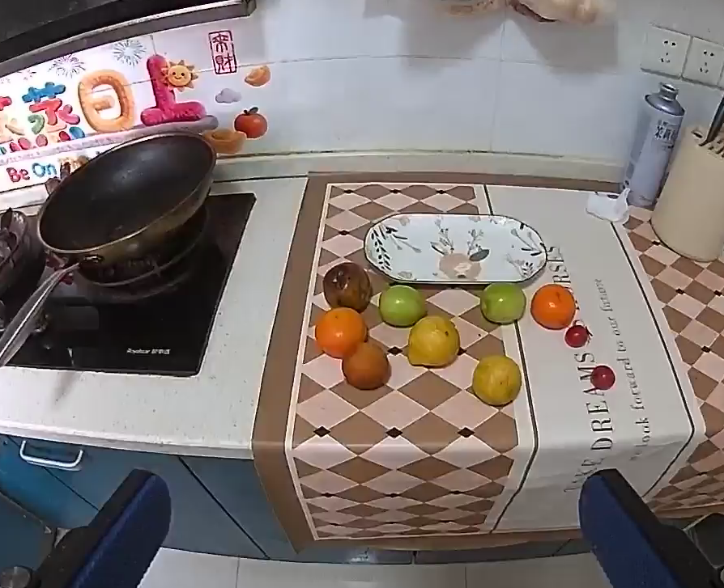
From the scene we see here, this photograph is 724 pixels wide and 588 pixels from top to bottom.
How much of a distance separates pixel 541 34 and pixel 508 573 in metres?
1.228

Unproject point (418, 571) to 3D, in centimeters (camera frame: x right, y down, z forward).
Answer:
(14.2, 70.7, 112.2)

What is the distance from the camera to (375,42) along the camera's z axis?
75.9 cm

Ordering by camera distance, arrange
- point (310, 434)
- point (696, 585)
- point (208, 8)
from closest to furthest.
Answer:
1. point (696, 585)
2. point (310, 434)
3. point (208, 8)

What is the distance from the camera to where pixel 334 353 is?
62.8 cm

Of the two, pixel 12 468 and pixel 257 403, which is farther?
pixel 12 468

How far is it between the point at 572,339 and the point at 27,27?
874 mm

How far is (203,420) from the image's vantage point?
58.0cm

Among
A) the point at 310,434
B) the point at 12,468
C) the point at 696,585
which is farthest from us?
the point at 12,468

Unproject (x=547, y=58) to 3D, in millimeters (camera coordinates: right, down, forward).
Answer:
(318, -415, 752)

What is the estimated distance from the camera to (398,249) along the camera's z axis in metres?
0.772

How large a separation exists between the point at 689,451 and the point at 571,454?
0.195 metres

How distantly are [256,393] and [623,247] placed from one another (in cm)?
64.4

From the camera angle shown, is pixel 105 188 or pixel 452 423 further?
pixel 105 188

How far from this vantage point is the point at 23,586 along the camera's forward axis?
0.062 metres

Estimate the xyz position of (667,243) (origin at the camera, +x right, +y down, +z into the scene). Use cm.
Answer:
(54.6, -9.8, 76.7)

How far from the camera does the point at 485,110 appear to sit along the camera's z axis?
2.756ft

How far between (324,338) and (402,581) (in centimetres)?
83.6

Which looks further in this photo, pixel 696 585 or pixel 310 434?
pixel 310 434

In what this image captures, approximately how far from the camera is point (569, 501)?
0.642m

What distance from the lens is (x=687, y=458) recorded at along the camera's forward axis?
0.562 meters

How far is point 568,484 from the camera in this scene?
1.971 ft

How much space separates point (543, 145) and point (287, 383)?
655 mm
